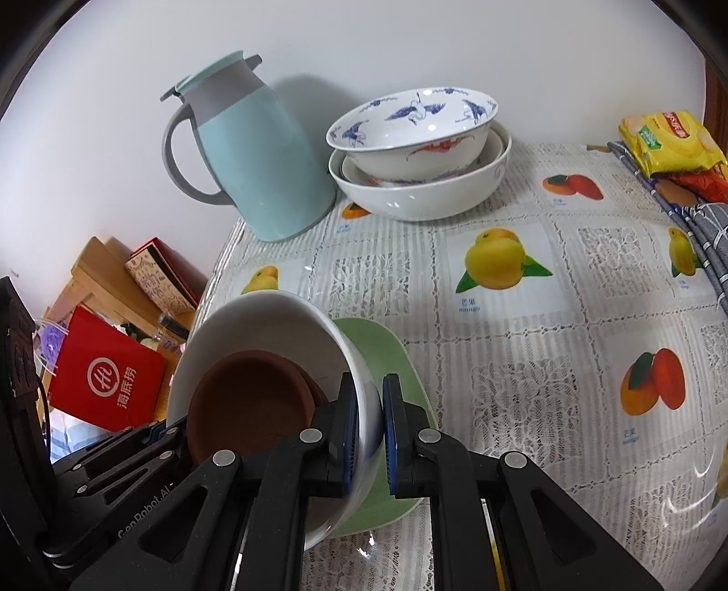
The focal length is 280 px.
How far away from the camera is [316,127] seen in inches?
13.03

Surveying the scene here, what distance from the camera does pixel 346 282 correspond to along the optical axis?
0.261m

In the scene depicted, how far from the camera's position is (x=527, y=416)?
0.156 metres

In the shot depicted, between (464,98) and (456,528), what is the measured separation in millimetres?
358

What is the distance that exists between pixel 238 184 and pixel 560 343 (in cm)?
34.0

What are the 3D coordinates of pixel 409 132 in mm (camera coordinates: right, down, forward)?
(50, -224, 300)

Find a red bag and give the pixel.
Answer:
(109, 378)

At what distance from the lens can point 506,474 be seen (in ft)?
0.193

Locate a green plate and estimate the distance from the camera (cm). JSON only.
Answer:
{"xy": [387, 359], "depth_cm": 16.8}

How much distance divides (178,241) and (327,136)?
0.475 metres

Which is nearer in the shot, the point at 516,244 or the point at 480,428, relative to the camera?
the point at 480,428

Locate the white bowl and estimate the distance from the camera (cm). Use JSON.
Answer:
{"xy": [272, 308], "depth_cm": 13.2}

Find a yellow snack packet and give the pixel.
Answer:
[669,141]

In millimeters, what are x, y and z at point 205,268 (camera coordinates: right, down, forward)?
(-398, -101, 591)

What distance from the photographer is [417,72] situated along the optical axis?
0.853 ft

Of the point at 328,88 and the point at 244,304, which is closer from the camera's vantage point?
the point at 244,304

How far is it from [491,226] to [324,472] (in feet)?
0.821

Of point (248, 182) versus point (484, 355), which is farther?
point (248, 182)

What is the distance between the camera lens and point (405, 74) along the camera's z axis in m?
0.263

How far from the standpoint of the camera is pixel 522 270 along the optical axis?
0.685 feet

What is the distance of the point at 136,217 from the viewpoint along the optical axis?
44.4 cm
